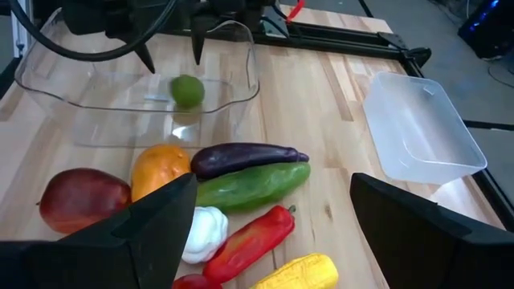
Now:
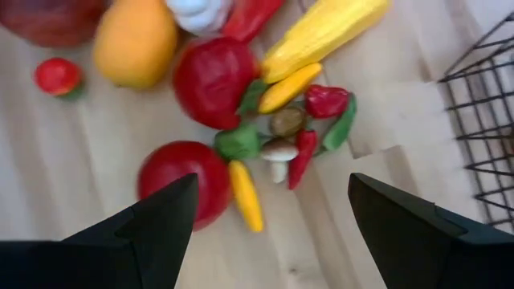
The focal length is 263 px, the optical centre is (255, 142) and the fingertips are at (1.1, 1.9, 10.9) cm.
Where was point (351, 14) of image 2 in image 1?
[308, 288]
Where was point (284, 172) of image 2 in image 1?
out of view
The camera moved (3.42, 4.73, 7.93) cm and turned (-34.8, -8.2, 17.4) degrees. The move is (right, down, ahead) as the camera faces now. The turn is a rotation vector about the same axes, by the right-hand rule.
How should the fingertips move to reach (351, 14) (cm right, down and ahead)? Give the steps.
Same point in image 1: (308, 288)
Lens distortion: small
With the camera's turn undone = (308, 288) rotated by (34.8, 8.2, -17.4) degrees = (357, 94)
Shift in y = 94 - 14 = 80 px
Pixels from centre = 94 - 142 = -48 px
Depth = (focal length × move down - pixels from centre × move ahead) / shift = (263 × 4.73 - (-48) × 7.93) / 80 = (1243.99 - (-380.64)) / 80 = 1624.63 / 80 = 20.3 cm
Right of the camera ≈ 7.4 cm
Down from the camera ≈ -10.0 cm
From the fingertips = (right, down, depth) - fingertips = (7.4, -10.0, 20.3) - (1.1, 1.9, 10.9) = (6.3, -11.9, 9.4) cm
Between the fingers? no
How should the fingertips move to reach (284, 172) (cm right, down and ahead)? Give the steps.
Same point in image 1: out of view, so can't triangulate
Estimated depth ≈ 21.5 cm
Right of the camera = (x - centre x) × depth / focal length = (284 - 255) × 21.5 / 263 = 2.4 cm
Down from the camera = (y - centre y) × depth / focal length = (172 - 142) × 21.5 / 263 = 2.5 cm
From the fingertips = (right, down, depth) - fingertips = (2.4, 2.5, 21.5) - (1.1, 1.9, 10.9) = (1.3, 0.6, 10.6) cm
Between the fingers? no
